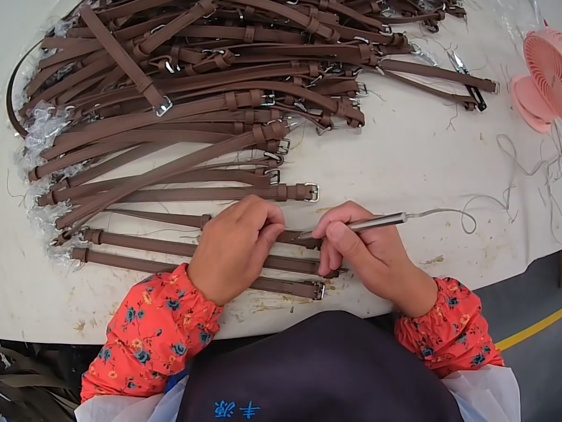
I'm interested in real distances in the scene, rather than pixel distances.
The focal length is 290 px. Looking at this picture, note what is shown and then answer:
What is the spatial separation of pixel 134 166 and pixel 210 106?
0.429ft

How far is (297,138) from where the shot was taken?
340 mm

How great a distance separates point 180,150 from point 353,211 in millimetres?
222

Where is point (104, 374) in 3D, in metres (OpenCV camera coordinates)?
(-0.196, 0.182, 0.241)

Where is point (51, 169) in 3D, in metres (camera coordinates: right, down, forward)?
(-0.312, -0.068, 0.306)

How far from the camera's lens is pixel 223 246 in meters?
0.265

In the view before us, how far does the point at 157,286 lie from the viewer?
26.4 centimetres

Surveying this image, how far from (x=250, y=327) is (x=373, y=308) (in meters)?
0.154

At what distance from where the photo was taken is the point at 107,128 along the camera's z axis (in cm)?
29.8

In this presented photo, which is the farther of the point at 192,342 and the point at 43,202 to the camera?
the point at 43,202

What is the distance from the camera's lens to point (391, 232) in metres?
0.254

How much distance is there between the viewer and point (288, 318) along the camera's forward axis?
12.93 inches

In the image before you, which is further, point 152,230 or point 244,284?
point 152,230

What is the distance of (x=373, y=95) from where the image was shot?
345mm

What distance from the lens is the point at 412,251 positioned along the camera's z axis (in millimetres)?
337

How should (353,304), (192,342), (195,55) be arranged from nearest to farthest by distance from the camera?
(192,342), (195,55), (353,304)

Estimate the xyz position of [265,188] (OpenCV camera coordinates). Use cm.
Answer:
(-1.8, -2.6, 33.3)

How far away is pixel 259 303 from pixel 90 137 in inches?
11.67

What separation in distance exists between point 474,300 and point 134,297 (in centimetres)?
39.2

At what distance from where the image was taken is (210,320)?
0.901ft

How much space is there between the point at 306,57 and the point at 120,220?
310 millimetres

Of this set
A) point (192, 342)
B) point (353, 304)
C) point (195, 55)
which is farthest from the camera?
point (353, 304)

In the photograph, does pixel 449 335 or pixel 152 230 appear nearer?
pixel 449 335
